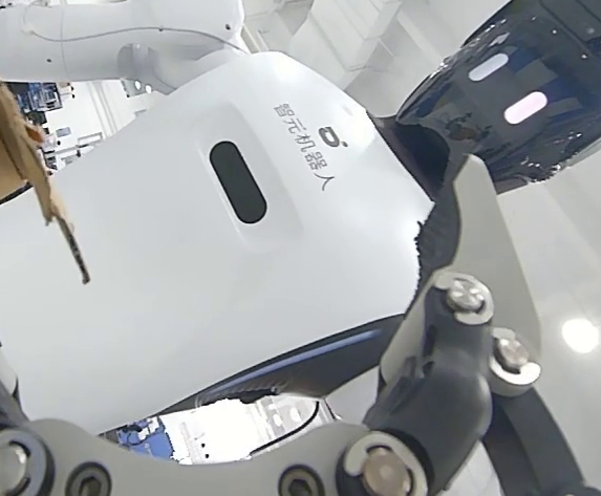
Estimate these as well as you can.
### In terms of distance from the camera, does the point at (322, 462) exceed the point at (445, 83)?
Nope.

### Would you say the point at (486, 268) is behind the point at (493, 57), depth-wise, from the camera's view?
Nope.

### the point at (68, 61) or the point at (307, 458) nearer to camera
The point at (307, 458).

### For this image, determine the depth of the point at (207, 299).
Approximately 35.8 centimetres.

